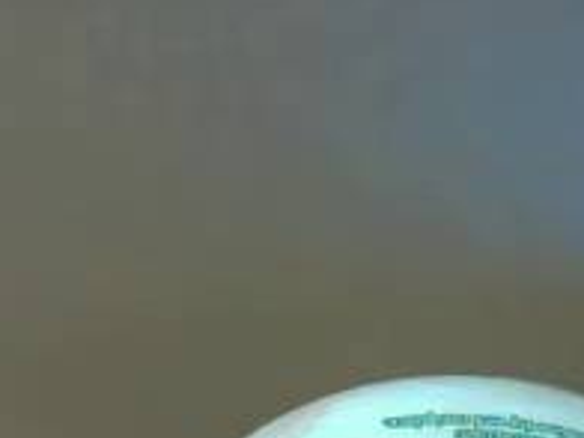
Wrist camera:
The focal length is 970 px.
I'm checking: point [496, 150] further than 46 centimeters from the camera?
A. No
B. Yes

A.

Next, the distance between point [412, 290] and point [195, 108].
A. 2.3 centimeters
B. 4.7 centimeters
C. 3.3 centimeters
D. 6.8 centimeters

D.

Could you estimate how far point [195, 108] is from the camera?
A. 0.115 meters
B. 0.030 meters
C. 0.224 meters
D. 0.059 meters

C.

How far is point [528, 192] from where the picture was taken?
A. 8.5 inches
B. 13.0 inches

A.

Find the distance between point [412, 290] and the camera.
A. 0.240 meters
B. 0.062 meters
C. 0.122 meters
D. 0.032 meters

A.

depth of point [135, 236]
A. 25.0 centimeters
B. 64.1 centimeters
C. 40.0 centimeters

A.

